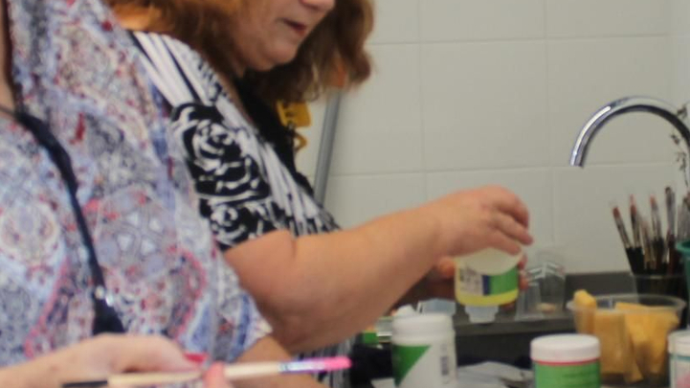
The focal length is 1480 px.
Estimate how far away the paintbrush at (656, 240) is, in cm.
215.8
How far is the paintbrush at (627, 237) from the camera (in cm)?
217.9
